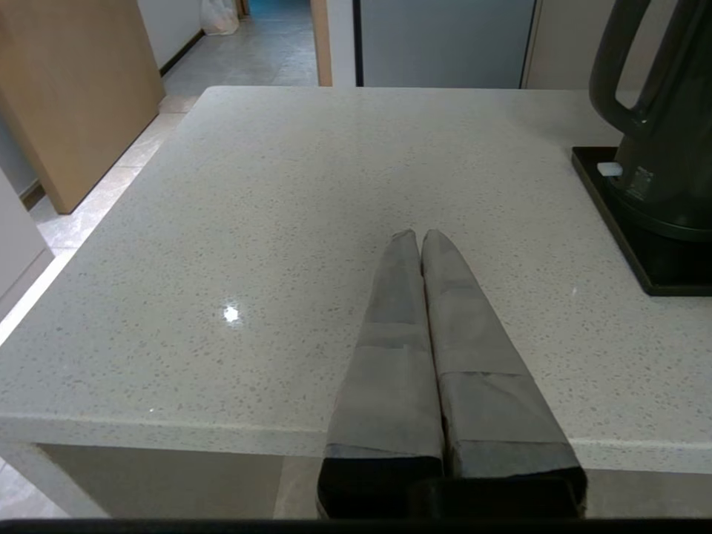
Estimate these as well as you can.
The point at x=56, y=190 has a depth from the camera of 1738 millimetres.
The point at x=283, y=144 has a depth from the camera of 632 millimetres.
The point at x=429, y=123 has a depth from the camera of 661 millimetres.
The point at x=98, y=169 has a depth from the camera of 1949 millimetres.
The point at x=142, y=313 has a depth from the camera of 423 millimetres.
The point at x=228, y=343 has a depth from the camera of 395 millimetres.
From where the picture was taken, the point at x=375, y=61 is about 1624 millimetres away.
The point at x=56, y=190 and the point at x=228, y=343 sit about 1686 millimetres from each other.
